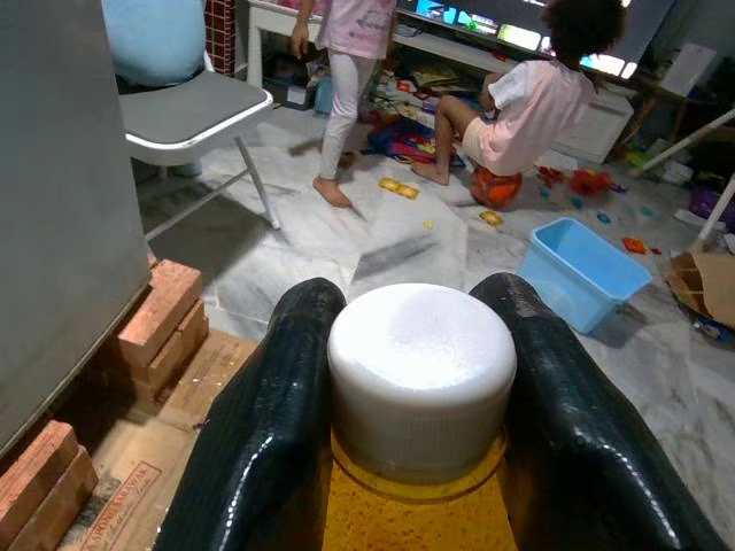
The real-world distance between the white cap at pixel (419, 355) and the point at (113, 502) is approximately thirty-five inches.
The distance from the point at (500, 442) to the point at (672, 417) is fifty-four inches.
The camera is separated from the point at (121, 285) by twenty-nine inches.
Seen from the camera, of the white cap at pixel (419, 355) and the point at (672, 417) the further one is the point at (672, 417).
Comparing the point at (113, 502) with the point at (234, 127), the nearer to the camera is the point at (113, 502).
